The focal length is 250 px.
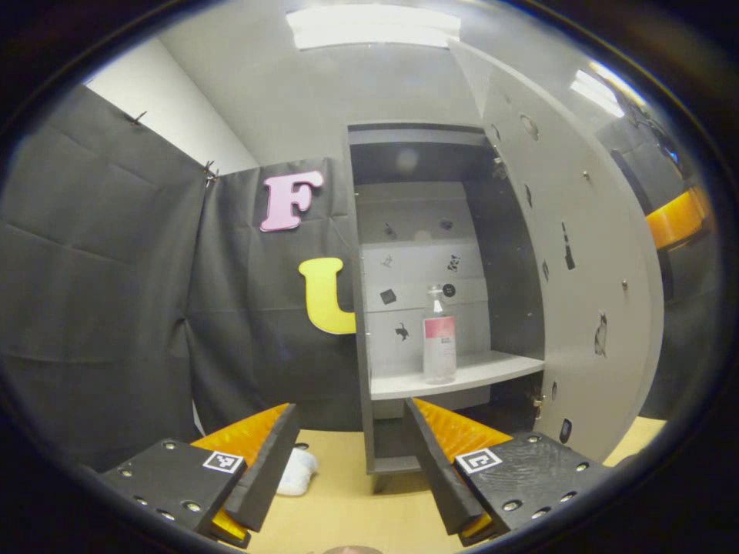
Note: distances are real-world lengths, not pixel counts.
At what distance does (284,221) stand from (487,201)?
0.847 meters

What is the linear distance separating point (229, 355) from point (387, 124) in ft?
3.613

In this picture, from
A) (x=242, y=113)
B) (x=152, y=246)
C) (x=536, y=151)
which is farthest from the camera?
(x=242, y=113)

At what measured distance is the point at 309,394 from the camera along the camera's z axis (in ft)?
2.766

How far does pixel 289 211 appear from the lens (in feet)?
3.504

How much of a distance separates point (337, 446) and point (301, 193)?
124.2cm

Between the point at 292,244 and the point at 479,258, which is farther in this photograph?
the point at 292,244

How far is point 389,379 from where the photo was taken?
1.613ft

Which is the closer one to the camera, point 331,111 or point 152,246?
point 152,246

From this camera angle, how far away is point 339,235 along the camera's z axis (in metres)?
1.017

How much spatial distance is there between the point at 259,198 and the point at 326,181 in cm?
35.9

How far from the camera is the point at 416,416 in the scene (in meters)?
0.115

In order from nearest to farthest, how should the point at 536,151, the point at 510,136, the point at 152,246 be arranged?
the point at 536,151 → the point at 510,136 → the point at 152,246

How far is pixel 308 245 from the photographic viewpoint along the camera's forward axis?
1010 millimetres

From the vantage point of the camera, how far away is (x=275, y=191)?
3.631ft

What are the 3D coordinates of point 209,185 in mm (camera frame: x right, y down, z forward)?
(-928, -622, 1136)

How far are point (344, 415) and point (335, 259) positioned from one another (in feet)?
2.335

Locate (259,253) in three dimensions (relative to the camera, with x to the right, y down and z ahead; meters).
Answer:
(-0.484, -0.119, 1.001)

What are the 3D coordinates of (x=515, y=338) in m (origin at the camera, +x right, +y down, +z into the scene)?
(0.382, 0.176, 0.541)

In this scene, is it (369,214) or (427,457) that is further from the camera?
(369,214)

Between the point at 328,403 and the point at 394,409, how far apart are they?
33.2cm

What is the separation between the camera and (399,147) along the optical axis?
0.560 m

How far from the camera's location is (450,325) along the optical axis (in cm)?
44.0
